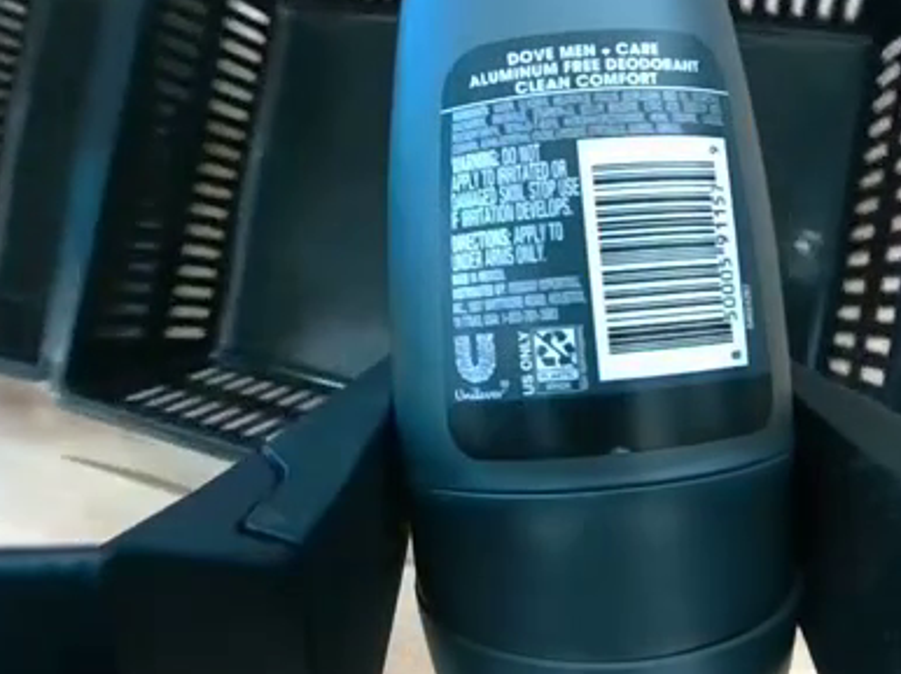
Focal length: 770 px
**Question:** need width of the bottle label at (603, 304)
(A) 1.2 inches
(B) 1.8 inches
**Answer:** A

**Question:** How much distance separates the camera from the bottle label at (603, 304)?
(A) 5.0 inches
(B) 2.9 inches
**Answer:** B

